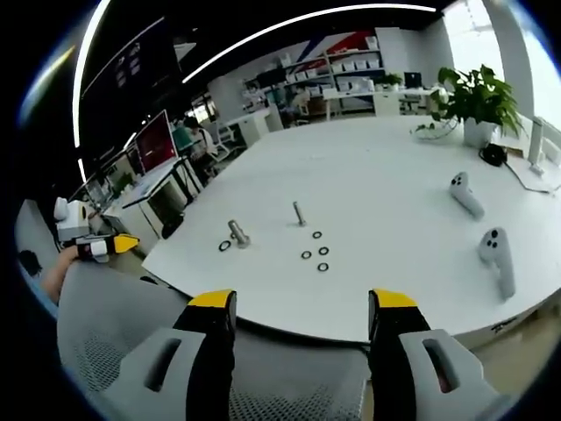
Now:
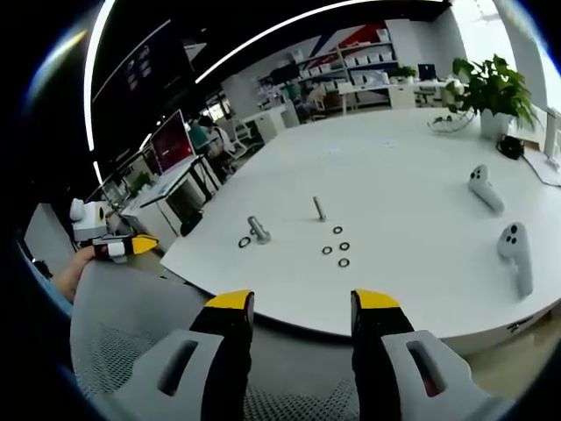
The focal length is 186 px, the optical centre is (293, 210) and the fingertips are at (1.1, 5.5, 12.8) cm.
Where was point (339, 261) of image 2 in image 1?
[318, 265]
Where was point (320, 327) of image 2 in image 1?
[301, 331]
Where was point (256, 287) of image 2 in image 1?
[238, 288]
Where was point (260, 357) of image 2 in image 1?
[245, 359]
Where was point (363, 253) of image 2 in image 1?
[342, 258]
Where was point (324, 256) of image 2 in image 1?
[303, 261]
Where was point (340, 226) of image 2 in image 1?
[319, 231]
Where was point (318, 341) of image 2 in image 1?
[299, 344]
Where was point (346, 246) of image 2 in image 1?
[325, 251]
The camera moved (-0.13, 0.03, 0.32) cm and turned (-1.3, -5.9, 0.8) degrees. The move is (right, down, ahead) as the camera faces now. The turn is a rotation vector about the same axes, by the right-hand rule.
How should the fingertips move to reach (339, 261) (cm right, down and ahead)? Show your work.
In image 1: (318, 265)
Lens distortion: small
Without the rotation = (318, 265) rotated by (1.3, 5.9, -0.8) degrees = (338, 261)
Parallax in x = 338 - 339 = -1 px, too small to triangulate
Depth by eye ≈ 30.6 cm
Right of the camera ≈ 7.9 cm
Down from the camera ≈ 8.8 cm
Offset = (right, down, depth) - fingertips = (7.9, 8.8, 30.6) - (1.1, 5.5, 12.8) = (6.8, 3.3, 17.8) cm
Between the fingers? no
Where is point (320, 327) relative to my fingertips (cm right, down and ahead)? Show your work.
In image 1: (301, 331)
Lens distortion: too large to triangulate
Depth by eye ≈ 22.7 cm
Right of the camera ≈ 3.8 cm
Down from the camera ≈ 16.9 cm
Offset = (right, down, depth) - fingertips = (3.8, 16.9, 22.7) - (1.1, 5.5, 12.8) = (2.7, 11.4, 9.9) cm
Between the fingers? no
